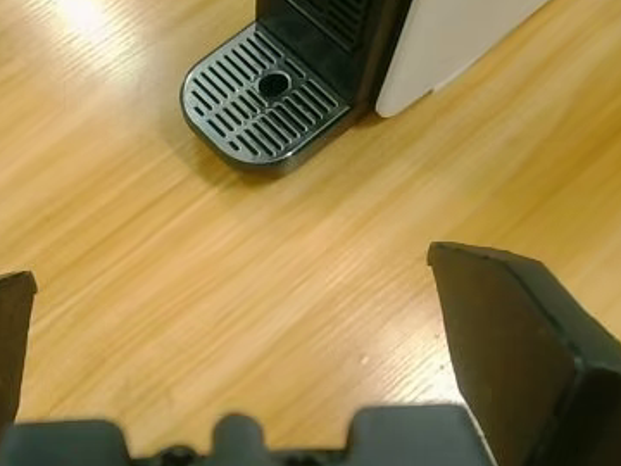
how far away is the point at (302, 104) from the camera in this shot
312 mm
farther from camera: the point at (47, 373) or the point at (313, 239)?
the point at (313, 239)
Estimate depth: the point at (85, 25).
353 mm
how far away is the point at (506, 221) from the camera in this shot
322 mm
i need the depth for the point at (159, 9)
365 mm
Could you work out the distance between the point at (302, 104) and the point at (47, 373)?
209 mm
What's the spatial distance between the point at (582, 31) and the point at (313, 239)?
236 mm
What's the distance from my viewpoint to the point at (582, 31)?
391 mm
